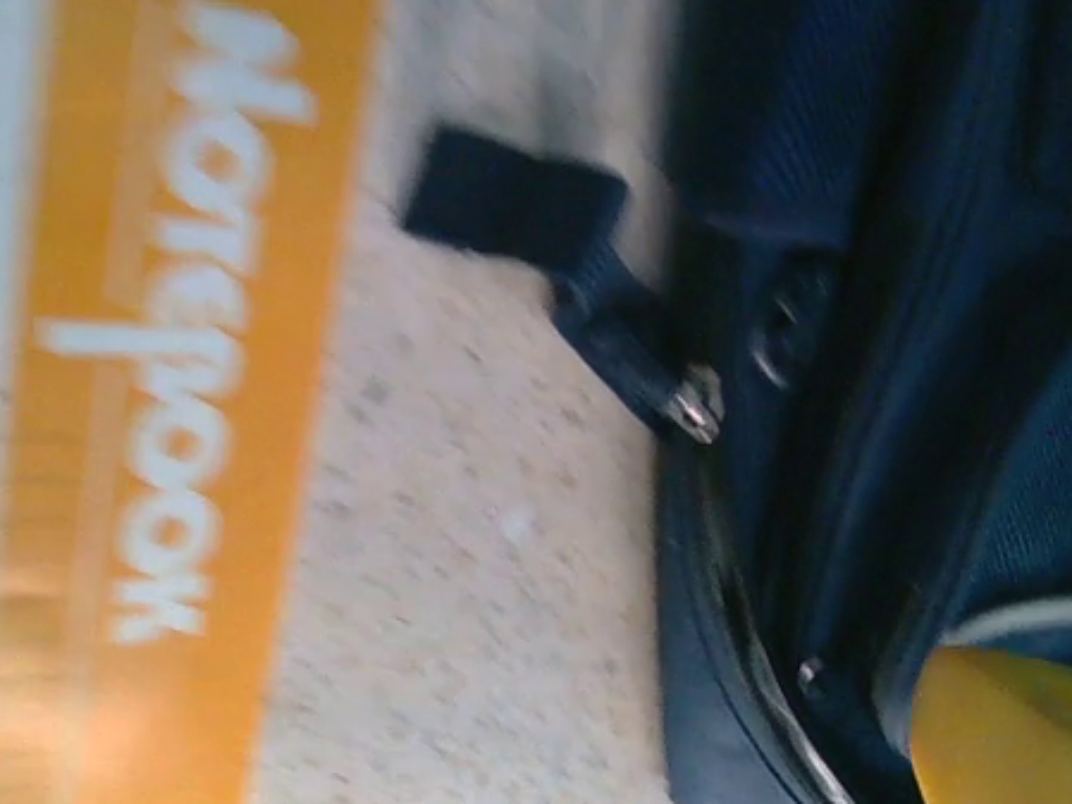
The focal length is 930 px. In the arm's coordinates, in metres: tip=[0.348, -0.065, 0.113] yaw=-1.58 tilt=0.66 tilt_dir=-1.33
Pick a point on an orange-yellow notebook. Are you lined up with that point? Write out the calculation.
Orange-yellow notebook: at (17, 132)
Spot straight below the gripper: (118, 397)
Offset right in the image ≈ -0.011 m
Offset up in the image ≈ 0.048 m
Image right, in the arm's axes = (cos(yaw), sin(yaw)) = (cos(-1.58), sin(-1.58)) = (-0.009, -1.000)
Image up, in the arm's axes = (-sin(yaw), cos(yaw)) = (1.000, -0.009)
Move = offset right × image right + offset up × image up = -0.011 × (-0.009, -1.000) + 0.048 × (1.000, -0.009) = (0.048, 0.011) m
Target = tip + move = (0.348, -0.065) + (0.048, 0.011) = (0.396, -0.054) m
Length of the move = √(0.048² + 0.011²) = 0.049 m
Lined up (within 0.02 m)? 0.049 ≥ 0.02, so no
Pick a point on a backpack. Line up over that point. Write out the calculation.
Backpack: at (908, 366)
Spot straight below the gripper: (118, 397)
Offset right in the image ≈ 0.172 m
Offset up in the image ≈ -0.013 m, after correcting for the viewing angle (in raw pixels, the point is above the landing spot)
Image right, in the arm's axes = (cos(yaw), sin(yaw)) = (cos(-1.58), sin(-1.58)) = (-0.009, -1.000)
Image up, in the arm's axes = (-sin(yaw), cos(yaw)) = (1.000, -0.009)
Move = offset right × image right + offset up × image up = 0.172 × (-0.009, -1.000) + (-0.013) × (1.000, -0.009) = (-0.015, -0.172) m
Target = tip + move = (0.348, -0.065) + (-0.015, -0.172) = (0.333, -0.237) m
Length of the move = √((-0.015)² + (-0.172)²) = 0.173 m
Lined up before the move (within 0.02 m)? 0.173 ≥ 0.02, so no
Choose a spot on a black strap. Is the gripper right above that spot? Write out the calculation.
Black strap: at (495, 199)
Spot straight below the gripper: (118, 397)
Offset right in the image ≈ 0.077 m
Offset up in the image ≈ 0.031 m
Image right, in the arm's axes = (cos(yaw), sin(yaw)) = (cos(-1.58), sin(-1.58)) = (-0.009, -1.000)
Image up, in the arm's axes = (-sin(yaw), cos(yaw)) = (1.000, -0.009)
Move = offset right × image right + offset up × image up = 0.077 × (-0.009, -1.000) + 0.031 × (1.000, -0.009) = (0.030, -0.077) m
Target = tip + move = (0.348, -0.065) + (0.030, -0.077) = (0.378, -0.142) m
Length of the move = √(0.030² + (-0.077)²) = 0.083 m
Lined up (within 0.02 m)? 0.083 ≥ 0.02, so no
